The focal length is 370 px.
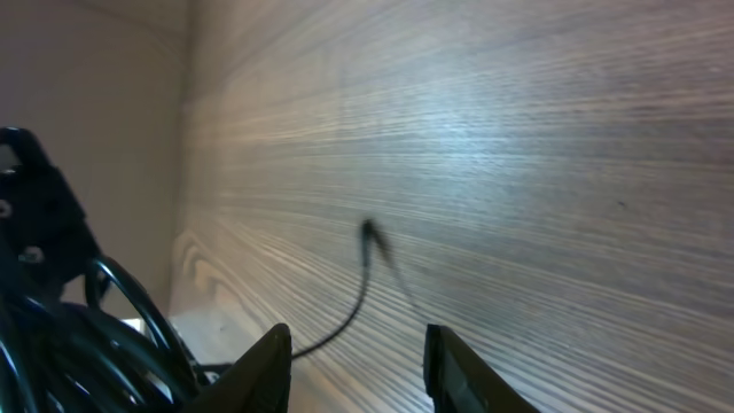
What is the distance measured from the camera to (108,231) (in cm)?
80.5

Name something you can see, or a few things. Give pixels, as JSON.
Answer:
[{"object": "single strand", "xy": [366, 275]}, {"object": "looped cables", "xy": [115, 333]}]

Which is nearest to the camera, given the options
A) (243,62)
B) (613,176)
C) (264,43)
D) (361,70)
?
(613,176)

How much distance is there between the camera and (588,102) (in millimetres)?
195

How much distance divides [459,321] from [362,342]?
0.363ft

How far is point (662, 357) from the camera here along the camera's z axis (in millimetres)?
168

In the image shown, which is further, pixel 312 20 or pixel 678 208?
pixel 312 20

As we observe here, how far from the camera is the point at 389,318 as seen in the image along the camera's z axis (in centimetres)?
30.6

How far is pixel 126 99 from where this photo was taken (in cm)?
80.4

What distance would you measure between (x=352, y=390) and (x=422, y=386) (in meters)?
0.091

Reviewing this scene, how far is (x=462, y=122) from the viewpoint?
257 mm

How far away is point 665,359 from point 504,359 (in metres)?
0.082

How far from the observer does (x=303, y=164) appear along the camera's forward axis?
42.4 cm

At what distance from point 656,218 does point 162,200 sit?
0.925 m

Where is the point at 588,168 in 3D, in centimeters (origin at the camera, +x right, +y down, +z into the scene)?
(11.8, -2.0, 19.4)

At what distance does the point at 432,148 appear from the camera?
0.906 ft

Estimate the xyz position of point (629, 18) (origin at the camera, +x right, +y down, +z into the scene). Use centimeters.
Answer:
(13.2, -9.2, 18.2)
